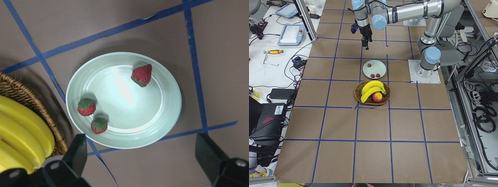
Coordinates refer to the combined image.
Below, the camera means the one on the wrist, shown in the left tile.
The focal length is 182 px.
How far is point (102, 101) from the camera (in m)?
0.329
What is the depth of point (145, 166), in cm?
42.5
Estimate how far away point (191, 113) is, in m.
0.345
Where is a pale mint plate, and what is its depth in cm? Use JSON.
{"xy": [171, 105], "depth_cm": 31.7}
